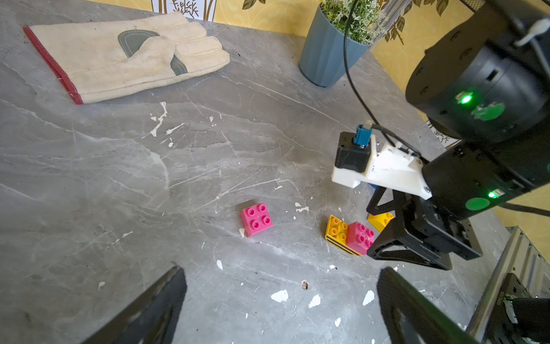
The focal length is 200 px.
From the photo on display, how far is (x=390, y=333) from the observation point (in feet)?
0.28

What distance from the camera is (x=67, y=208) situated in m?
0.20

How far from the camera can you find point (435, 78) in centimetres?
13.1

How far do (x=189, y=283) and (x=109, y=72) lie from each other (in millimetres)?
278

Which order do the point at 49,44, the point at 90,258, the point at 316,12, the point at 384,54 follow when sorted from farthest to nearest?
1. the point at 384,54
2. the point at 316,12
3. the point at 49,44
4. the point at 90,258

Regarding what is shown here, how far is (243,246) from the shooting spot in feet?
0.82

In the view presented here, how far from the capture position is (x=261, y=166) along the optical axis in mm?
312

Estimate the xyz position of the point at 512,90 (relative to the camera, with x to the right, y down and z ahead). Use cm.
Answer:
(13.8, -4.5, 11.1)

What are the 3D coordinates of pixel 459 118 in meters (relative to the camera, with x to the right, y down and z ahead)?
(0.122, -0.033, 0.128)

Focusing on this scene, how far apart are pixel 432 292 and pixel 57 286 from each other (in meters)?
0.49

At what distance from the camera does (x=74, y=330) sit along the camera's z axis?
0.17 m

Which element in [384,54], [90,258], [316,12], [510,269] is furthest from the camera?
[384,54]

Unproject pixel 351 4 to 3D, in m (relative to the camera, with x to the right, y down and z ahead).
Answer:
(0.150, -0.307, 0.375)

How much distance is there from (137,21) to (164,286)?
16.65 inches

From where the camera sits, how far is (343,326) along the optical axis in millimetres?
255

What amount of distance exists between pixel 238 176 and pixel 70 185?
17.9 cm

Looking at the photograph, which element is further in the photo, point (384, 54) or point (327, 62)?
point (384, 54)

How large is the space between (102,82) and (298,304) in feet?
1.19

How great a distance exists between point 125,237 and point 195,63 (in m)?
0.27

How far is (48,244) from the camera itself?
18.7cm

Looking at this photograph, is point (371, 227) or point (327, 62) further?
point (327, 62)

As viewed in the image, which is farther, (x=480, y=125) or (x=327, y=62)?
(x=327, y=62)

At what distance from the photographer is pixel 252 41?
1.510ft
